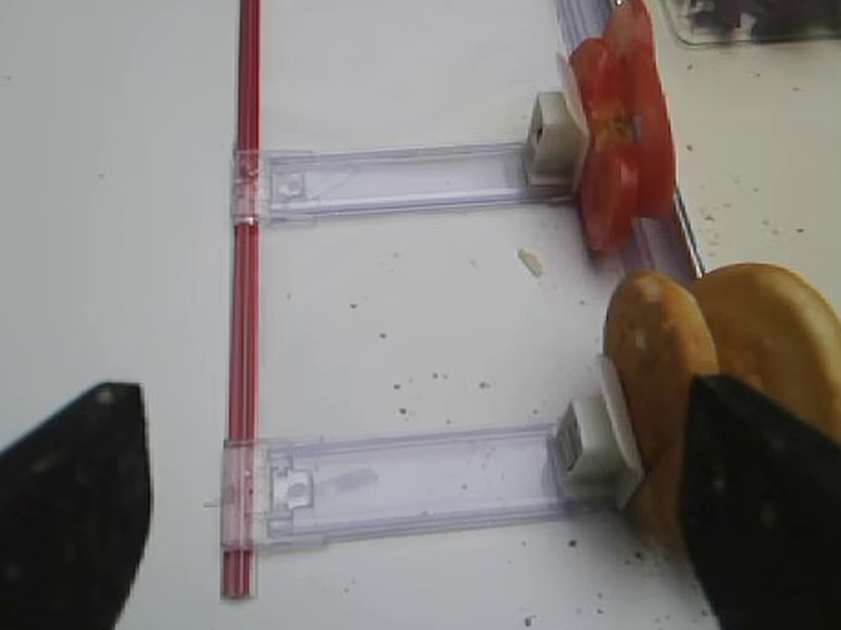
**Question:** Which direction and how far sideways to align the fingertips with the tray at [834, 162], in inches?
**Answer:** right 7.7 inches

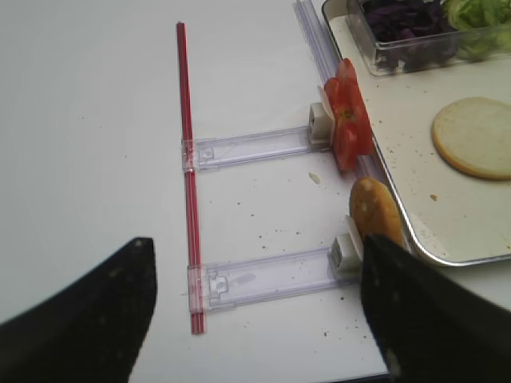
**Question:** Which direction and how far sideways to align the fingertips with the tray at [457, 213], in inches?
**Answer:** right 7.1 inches

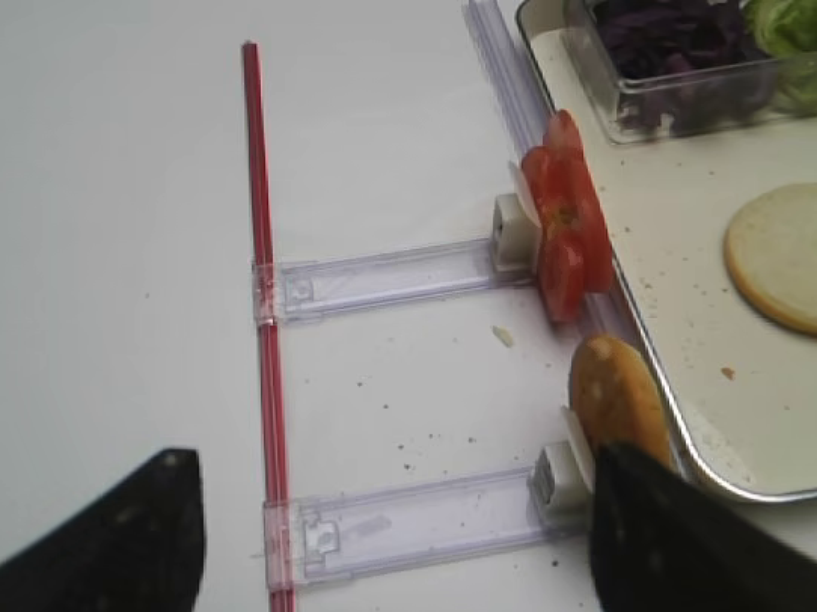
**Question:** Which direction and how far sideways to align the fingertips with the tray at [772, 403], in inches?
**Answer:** right 7.1 inches

